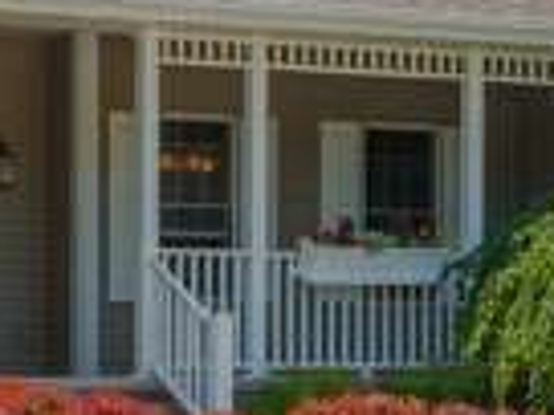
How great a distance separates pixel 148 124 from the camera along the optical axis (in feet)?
66.7

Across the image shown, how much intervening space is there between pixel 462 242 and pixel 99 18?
3260mm

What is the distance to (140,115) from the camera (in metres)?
20.3

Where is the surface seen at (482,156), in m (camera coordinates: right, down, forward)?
(1.41, -0.35, 23.27)

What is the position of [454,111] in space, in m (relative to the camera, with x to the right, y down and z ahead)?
(1.28, -0.69, 24.48)

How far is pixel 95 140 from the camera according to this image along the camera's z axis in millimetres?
21983

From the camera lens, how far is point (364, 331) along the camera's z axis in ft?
70.5

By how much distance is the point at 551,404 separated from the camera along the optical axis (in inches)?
784

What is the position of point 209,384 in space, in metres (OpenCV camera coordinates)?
(-0.39, 1.04, 19.73)

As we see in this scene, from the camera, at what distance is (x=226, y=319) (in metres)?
19.6

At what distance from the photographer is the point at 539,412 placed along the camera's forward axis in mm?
19946

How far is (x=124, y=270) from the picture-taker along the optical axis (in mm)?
22391

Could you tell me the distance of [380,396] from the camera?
18986 millimetres
